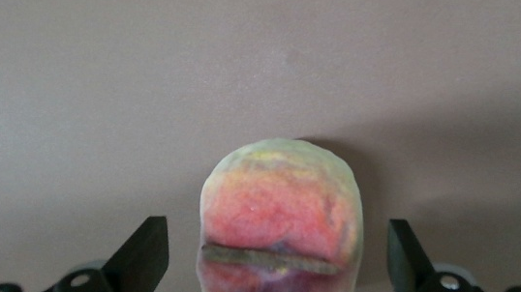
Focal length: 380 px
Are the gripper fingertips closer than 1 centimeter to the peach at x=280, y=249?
No
